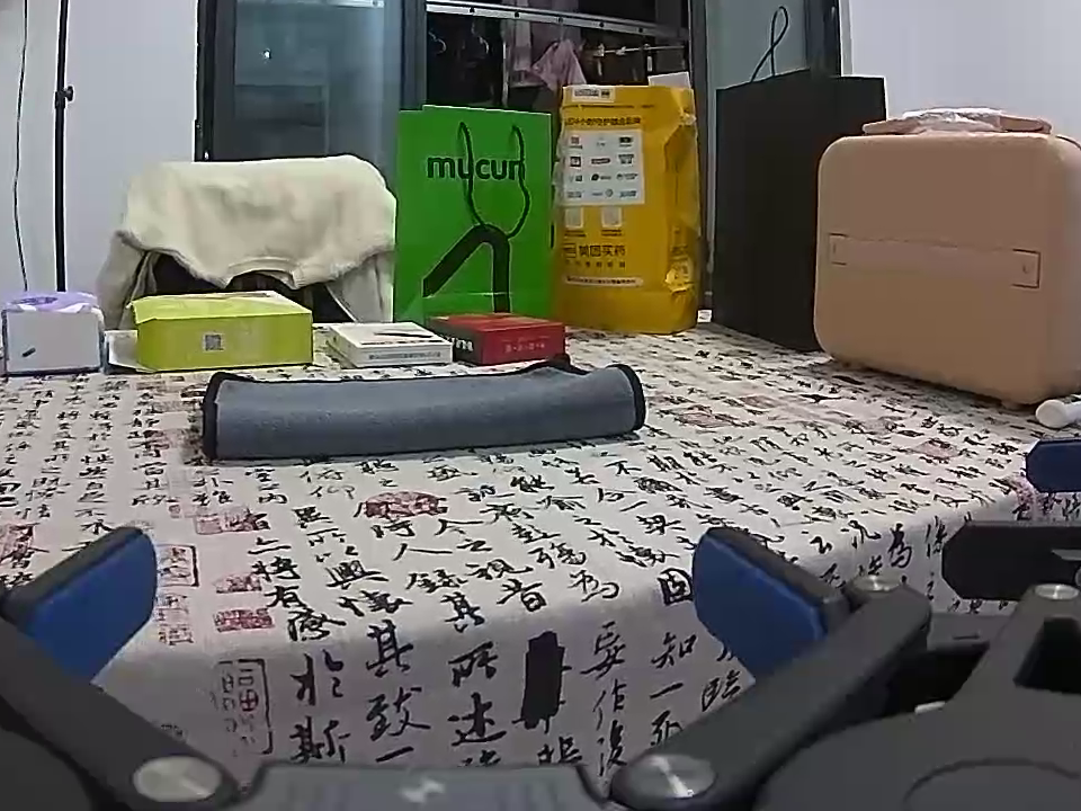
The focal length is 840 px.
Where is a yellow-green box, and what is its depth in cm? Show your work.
Location: (224, 330)
Endpoints: (135, 334), (312, 328)
Size in the image = √((312 − 135)² + (334 − 328)²) = 177 px
Actual size ≈ 17.2 cm
Depth = focal length × actual size / size in the image = 840 × 17.2 / 177 = 81.6 cm
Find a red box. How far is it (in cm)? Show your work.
Location: (500, 338)
Endpoints: (450, 341), (565, 335)
Size in the image = √((565 − 450)² + (341 − 335)²) = 115 px
Actual size ≈ 12.0 cm
Depth = focal length × actual size / size in the image = 840 × 12.0 / 115 = 87.7 cm
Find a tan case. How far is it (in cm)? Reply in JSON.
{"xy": [967, 265], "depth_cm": 62.8}
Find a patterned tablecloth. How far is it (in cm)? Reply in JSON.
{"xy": [432, 569], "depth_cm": 36.0}
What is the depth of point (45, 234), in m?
1.954
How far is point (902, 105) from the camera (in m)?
2.991
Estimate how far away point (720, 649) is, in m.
0.349
